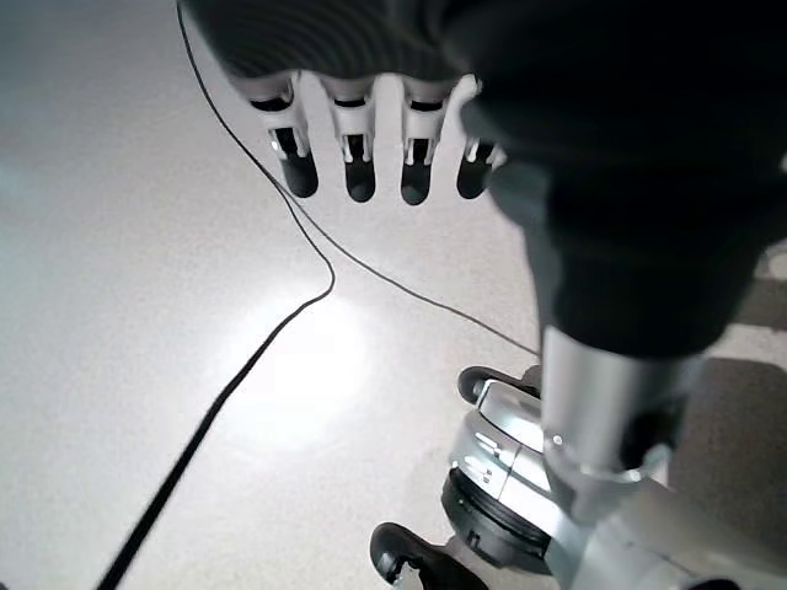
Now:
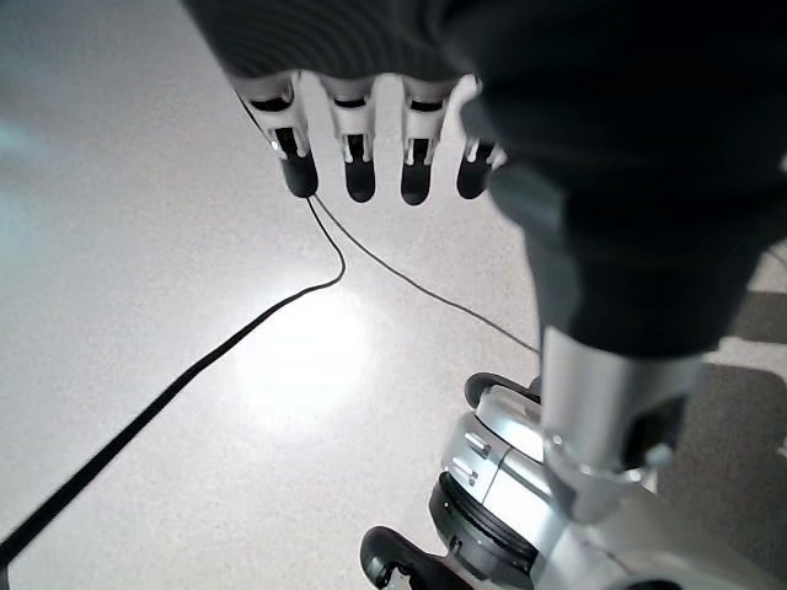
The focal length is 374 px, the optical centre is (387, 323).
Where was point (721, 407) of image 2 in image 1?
[699, 385]
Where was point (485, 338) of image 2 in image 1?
[473, 335]
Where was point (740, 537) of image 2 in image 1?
[726, 507]
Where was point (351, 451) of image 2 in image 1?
[351, 454]
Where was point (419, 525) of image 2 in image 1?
[423, 519]
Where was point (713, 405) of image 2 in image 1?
[692, 383]
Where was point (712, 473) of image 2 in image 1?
[696, 448]
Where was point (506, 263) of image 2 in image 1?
[488, 262]
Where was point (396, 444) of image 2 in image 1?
[395, 444]
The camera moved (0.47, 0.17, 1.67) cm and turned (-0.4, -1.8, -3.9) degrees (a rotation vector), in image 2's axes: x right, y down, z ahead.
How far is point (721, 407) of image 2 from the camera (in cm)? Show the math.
Match in image 1: (699, 385)
Lens distortion: small
Corrected for the turn = (699, 385) rotated by (0.4, 1.8, 3.9) degrees = (714, 406)
Parallax in x = 714 − 721 = -7 px, too small to triangulate
Depth by eye ≈ 51.1 cm
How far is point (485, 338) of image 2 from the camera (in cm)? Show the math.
Match in image 1: (473, 335)
Lens distortion: small
Corrected for the turn = (473, 335) rotated by (0.4, 1.8, 3.9) degrees = (484, 339)
Parallax in x = 484 − 485 = -1 px, too small to triangulate
Depth by eye ≈ 59.0 cm
